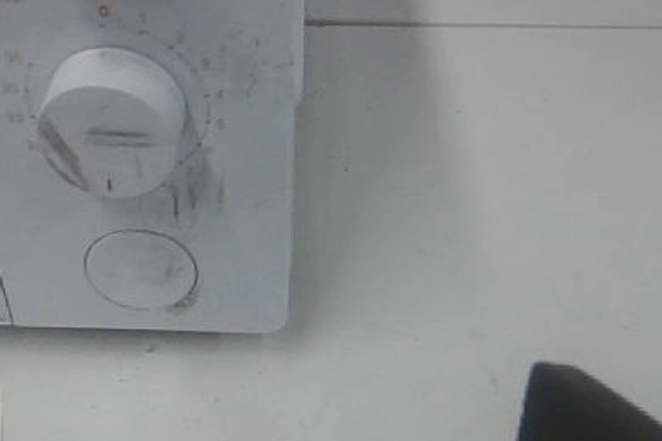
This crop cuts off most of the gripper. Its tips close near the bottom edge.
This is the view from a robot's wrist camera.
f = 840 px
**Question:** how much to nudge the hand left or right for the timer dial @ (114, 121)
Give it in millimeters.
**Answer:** Roughly 34 mm to the left for the timer dial @ (114, 121).

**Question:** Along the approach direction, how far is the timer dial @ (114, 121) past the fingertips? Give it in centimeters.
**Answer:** 10.8 cm in the pointing direction.

